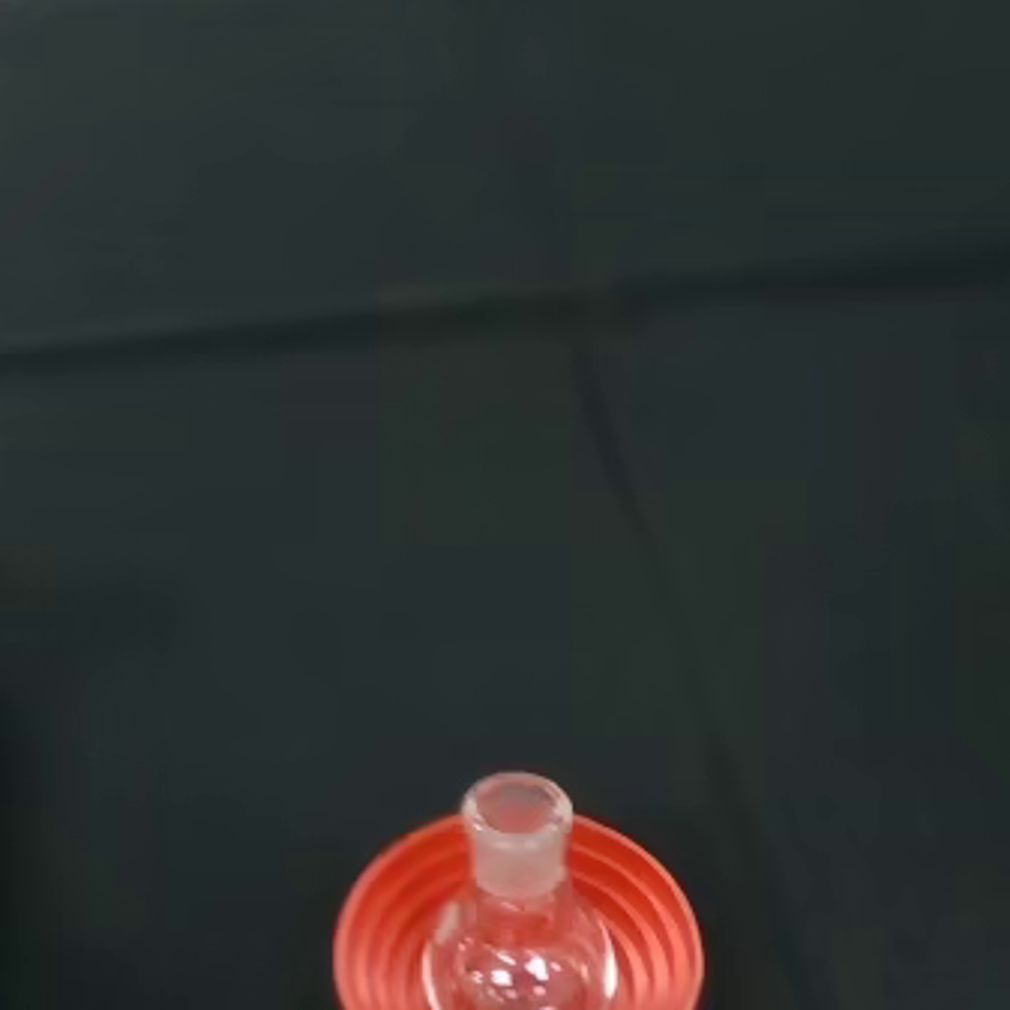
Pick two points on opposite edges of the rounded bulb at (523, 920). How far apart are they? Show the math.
Actual span ≈ 4.2 cm
Edges: (453, 902), (610, 942)
Span in the image = √((610 - 453)² + (942 - 902)²) = 162 px
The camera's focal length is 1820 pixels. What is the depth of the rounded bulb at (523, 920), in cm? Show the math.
Distance = focal length · actual span / span in the image = 1820 · 4.2 / 162 = 47.2 cm
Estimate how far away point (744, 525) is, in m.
0.66
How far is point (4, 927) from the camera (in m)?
0.54
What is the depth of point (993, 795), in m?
0.57
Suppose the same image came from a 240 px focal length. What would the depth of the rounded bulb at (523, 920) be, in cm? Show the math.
Distance = focal length · actual span / span in the image = 240 · 4.2 / 162 = 6.2 cm
